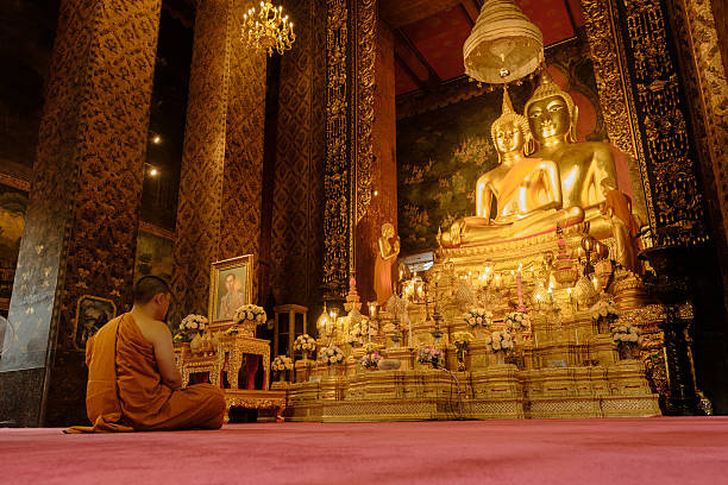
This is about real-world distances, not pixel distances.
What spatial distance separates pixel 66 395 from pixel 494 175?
6.65 metres

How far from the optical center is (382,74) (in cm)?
952

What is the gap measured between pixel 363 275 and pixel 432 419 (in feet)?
12.2

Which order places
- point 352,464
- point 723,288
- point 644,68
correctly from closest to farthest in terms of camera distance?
point 352,464 < point 723,288 < point 644,68

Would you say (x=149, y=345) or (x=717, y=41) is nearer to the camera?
(x=149, y=345)

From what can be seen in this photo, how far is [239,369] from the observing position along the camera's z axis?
17.9 feet

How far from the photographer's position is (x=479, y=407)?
177 inches

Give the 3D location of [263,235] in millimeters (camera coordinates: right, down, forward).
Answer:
(-1653, -108, 8789)

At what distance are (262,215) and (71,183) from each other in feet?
12.9

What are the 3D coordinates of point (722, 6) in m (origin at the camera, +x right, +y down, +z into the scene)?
(2.56, -1.69, 3.82)

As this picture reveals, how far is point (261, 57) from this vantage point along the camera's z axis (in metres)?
8.34

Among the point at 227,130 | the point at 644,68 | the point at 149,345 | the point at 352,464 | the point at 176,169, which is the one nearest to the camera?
the point at 352,464

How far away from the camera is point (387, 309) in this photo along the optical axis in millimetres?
6285

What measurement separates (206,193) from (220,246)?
0.87 metres

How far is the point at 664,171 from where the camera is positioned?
18.9 ft

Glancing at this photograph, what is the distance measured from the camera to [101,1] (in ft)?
19.5

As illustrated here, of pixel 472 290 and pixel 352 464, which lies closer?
pixel 352 464

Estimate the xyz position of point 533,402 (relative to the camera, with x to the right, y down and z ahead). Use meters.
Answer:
(1.44, 1.36, 4.55)

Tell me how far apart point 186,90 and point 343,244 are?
5.40 m

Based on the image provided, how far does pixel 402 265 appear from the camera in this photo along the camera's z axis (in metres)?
6.53

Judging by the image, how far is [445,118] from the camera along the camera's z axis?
12242 millimetres

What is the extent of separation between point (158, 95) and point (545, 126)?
705 centimetres
